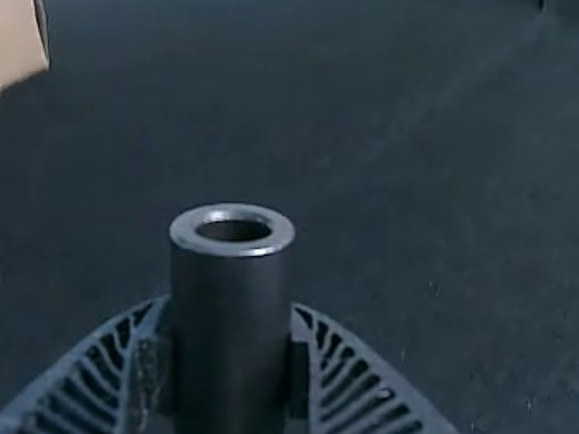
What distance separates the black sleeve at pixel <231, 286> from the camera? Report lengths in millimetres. 114 mm
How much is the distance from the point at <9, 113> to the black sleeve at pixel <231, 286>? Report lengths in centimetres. 29.7 cm
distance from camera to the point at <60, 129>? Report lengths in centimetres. 36.0 cm
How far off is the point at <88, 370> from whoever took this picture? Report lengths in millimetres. 108 mm
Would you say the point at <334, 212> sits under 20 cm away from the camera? Nope
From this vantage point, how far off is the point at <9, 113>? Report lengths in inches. 14.6 in
